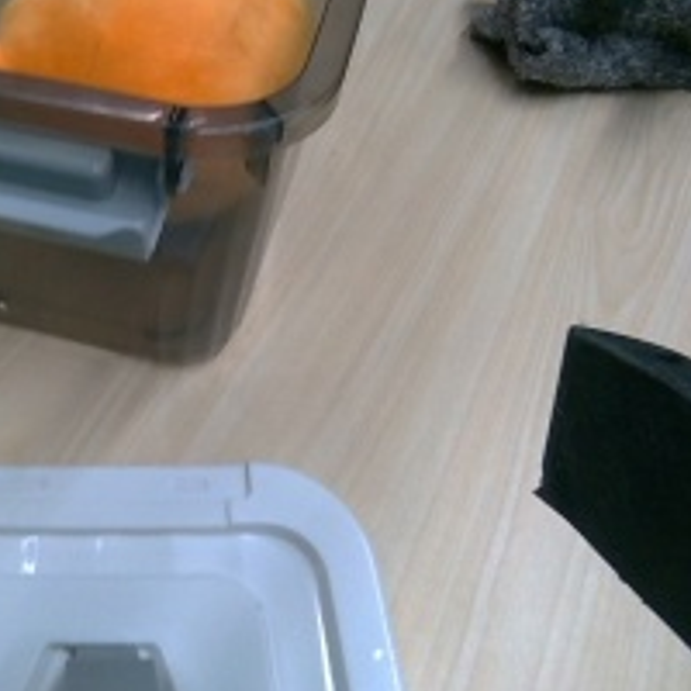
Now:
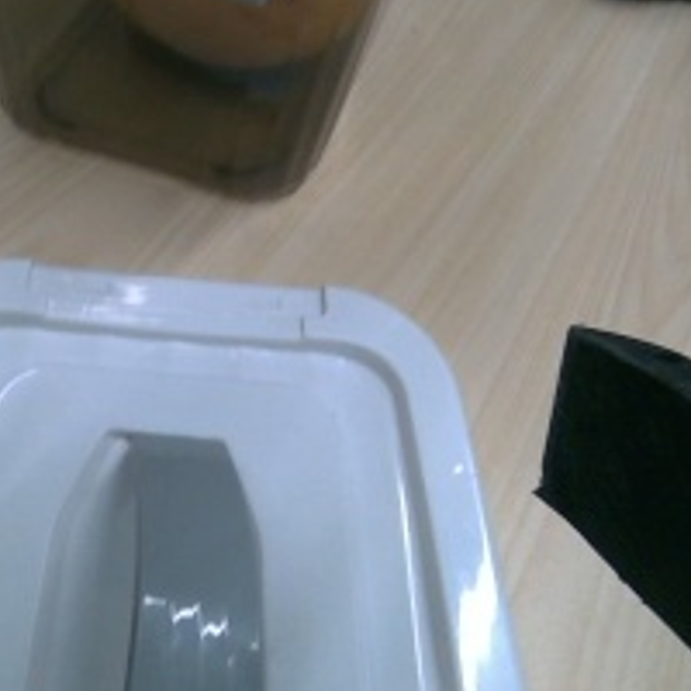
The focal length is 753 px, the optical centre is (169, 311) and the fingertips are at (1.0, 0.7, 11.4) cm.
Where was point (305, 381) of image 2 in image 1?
[232, 570]
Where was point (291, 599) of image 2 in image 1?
out of view
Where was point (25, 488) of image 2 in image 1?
out of view
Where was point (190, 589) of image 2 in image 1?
out of view
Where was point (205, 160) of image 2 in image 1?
[133, 325]
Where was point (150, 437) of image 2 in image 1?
[87, 646]
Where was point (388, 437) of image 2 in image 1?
[313, 622]
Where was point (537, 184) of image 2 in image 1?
[454, 316]
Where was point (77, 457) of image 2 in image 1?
[20, 676]
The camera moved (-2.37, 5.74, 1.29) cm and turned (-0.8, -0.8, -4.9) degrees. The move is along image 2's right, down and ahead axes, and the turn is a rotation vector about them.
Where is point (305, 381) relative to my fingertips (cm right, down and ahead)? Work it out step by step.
Match in image 1: (232, 570)
Lens distortion: small
Without the rotation = (232, 570) rotated by (0.8, 0.8, 4.9) degrees = (220, 563)
Parallax in y = 563 − 381 = 182 px
Pixels from centre = 563 − 311 = 252 px
Depth = (focal length × move down − pixels from centre × move ahead) / parallax = (753 × 5.74 − 252 × 1.29) / 182 = (4322.22 − 325.08) / 182 = 3997.14 / 182 = 22.0 cm
Right of the camera = (x − centre x) × depth / focal length = (305 − 169) × 22.0 / 753 = 4.0 cm
Down from the camera = (y − centre y) × depth / focal length = (381 − 311) × 22.0 / 753 = 2.0 cm
Offset = (right, down, depth) − fingertips = (4.0, 2.0, 22.0) − (1.0, 0.7, 11.4) = (3.0, 1.3, 10.6) cm
Is that point where the fingertips would close? no
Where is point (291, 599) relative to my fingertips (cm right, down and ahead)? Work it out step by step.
Match in image 1: out of view, so can't triangulate
Estimated depth ≈ 17.9 cm
Right of the camera = (x − centre x) × depth / focal length = (291 − 169) × 17.9 / 753 = 2.9 cm
Down from the camera = (y − centre y) × depth / focal length = (599 − 311) × 17.9 / 753 = 6.8 cm
Offset = (right, down, depth) − fingertips = (2.9, 6.8, 17.9) − (1.0, 0.7, 11.4) = (1.9, 6.1, 6.5) cm
Is that point where the fingertips would close? no
